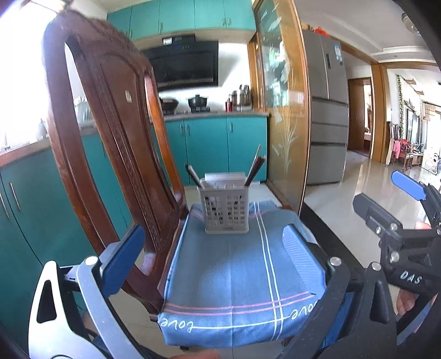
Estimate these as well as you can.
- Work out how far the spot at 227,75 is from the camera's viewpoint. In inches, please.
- 74.3 inches
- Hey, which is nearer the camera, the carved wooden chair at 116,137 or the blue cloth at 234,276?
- the carved wooden chair
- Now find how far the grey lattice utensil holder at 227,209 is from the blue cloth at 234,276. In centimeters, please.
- 18.5 centimeters
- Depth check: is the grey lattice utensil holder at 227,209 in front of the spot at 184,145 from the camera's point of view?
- yep
